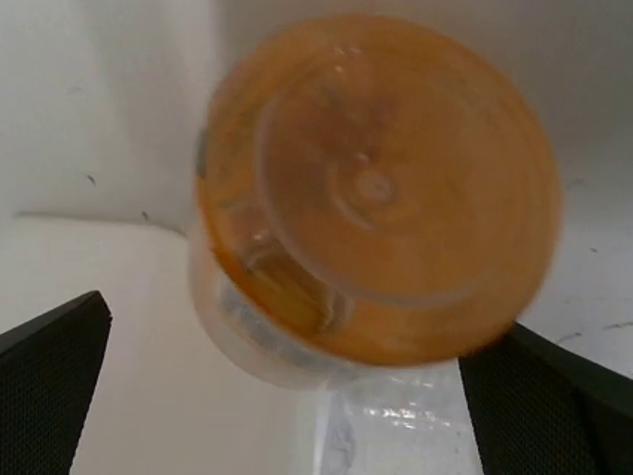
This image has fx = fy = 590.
<question>Is pixel x=145, y=104 nearer than 8 centimetres to the camera or not? Yes or no?</question>
<answer>no</answer>
<question>What's the z-distance of pixel x=194, y=341 from the camera? Answer in cm.</question>
<answer>19.6 centimetres</answer>
<question>Distance of pixel x=589, y=24 from the lens? Answer in cm.</question>
<answer>11.8 centimetres</answer>
<question>Camera distance of pixel x=157, y=255? Answer in cm.</question>
<answer>20.4 centimetres</answer>
<question>Estimate the real-world distance between pixel x=157, y=255 and pixel x=145, y=104. Answer in cm.</question>
<answer>6.3 centimetres</answer>
<question>Please compute the straight-line distance between pixel x=589, y=24 and pixel x=194, y=341. Answer in cm.</question>
<answer>14.6 centimetres</answer>
<question>Distance between pixel x=312, y=11 and pixel x=39, y=60 please
Answer in cm.</question>
<answer>7.7 centimetres</answer>
<question>Guess how far pixel x=39, y=60 is from the lens. Answer in cm.</question>
<answer>15.2 centimetres</answer>
